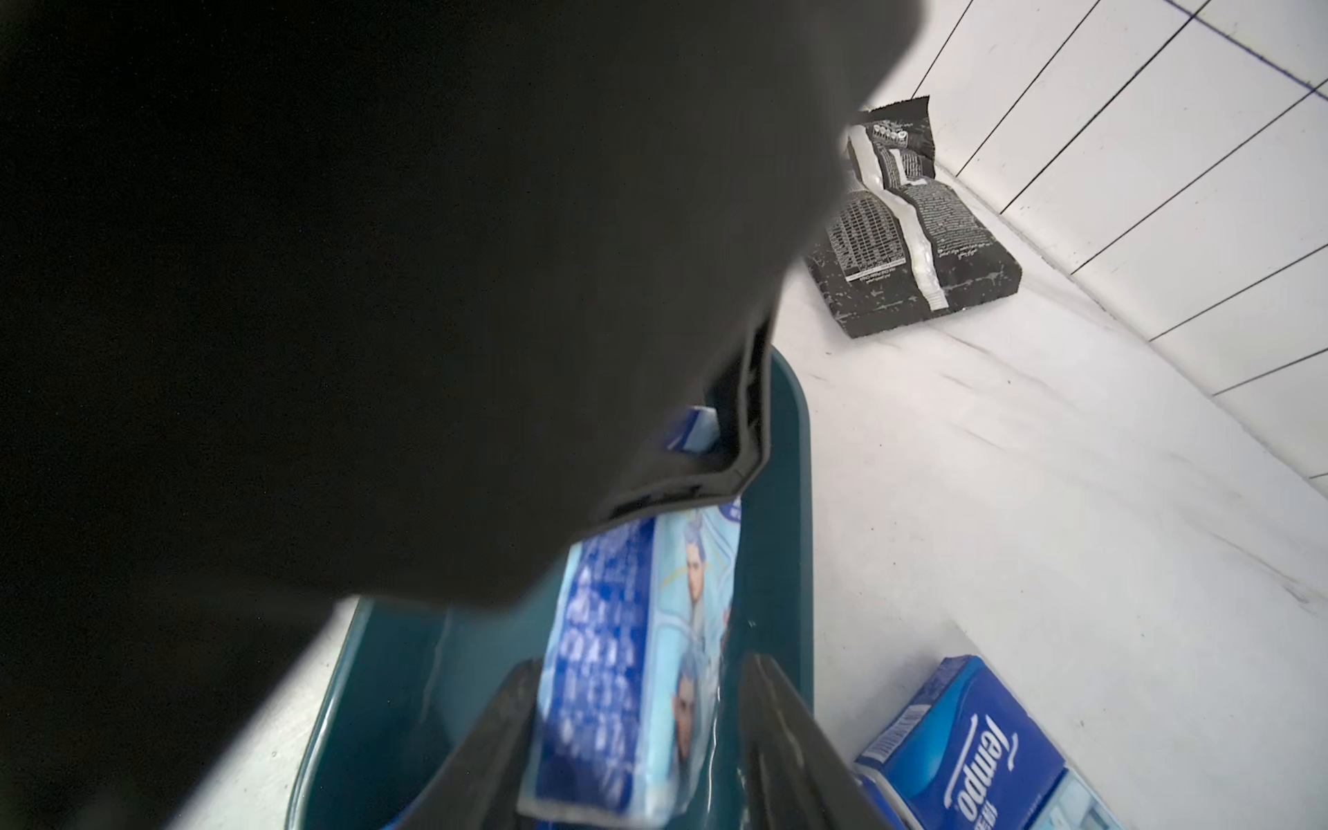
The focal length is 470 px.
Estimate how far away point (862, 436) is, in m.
0.290
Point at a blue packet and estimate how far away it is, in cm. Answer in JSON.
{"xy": [629, 681], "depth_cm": 8.0}
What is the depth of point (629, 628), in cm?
8.4
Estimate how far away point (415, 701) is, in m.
0.200
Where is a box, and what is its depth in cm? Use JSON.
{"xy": [965, 768], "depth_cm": 19.6}
